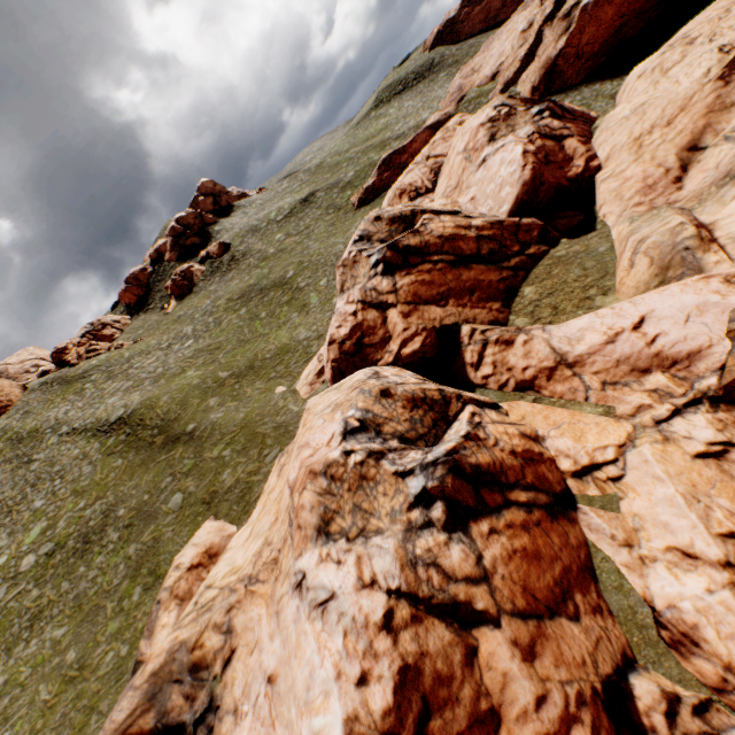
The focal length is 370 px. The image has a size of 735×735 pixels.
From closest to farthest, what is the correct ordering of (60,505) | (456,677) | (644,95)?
(456,677)
(644,95)
(60,505)

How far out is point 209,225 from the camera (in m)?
64.9

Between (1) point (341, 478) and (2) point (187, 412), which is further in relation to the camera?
(2) point (187, 412)

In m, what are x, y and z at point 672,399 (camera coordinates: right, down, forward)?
(11.35, 1.18, 13.68)

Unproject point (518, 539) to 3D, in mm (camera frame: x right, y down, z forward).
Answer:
(4703, 5347, 11445)

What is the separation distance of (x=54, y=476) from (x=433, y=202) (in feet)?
141

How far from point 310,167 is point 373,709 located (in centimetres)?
7746

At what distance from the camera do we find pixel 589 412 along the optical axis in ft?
51.9

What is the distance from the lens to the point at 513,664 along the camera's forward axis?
912cm

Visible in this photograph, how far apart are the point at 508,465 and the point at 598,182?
69.4 ft

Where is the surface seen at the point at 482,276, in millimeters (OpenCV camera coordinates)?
(7111, -5625, 22641)

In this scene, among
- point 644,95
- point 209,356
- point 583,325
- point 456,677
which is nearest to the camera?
point 456,677

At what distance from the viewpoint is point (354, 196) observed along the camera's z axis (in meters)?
49.5

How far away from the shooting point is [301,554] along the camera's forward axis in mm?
12859

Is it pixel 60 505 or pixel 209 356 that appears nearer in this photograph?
pixel 60 505

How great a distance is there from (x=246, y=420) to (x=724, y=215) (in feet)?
98.6

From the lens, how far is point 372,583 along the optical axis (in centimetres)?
1053

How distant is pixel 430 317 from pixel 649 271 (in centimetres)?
1040

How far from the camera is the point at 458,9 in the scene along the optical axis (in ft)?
226

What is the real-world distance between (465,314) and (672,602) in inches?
590

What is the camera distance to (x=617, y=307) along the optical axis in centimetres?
1659

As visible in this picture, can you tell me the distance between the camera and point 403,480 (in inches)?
478

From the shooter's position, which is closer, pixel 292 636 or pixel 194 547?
pixel 292 636
